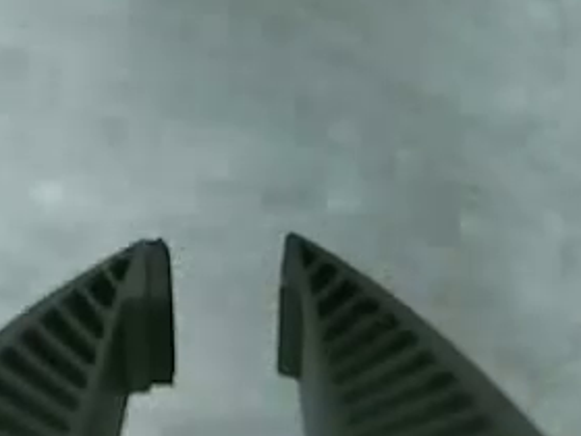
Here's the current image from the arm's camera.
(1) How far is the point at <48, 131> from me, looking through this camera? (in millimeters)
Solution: From where the picture was taken, the point at <48, 131> is about 190 millimeters away.
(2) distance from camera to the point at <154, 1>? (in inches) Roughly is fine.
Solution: The point at <154, 1> lies at roughly 7 inches from the camera.
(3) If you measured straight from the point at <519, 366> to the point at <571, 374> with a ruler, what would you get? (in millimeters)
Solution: The point at <571, 374> lies at a distance from the point at <519, 366> of about 10 millimeters.
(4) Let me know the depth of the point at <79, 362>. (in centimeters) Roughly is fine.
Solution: Measured from the camera, the point at <79, 362> is 11 centimeters away.
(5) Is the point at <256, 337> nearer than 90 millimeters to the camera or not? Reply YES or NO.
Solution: NO
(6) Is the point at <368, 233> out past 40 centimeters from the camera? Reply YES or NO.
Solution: NO
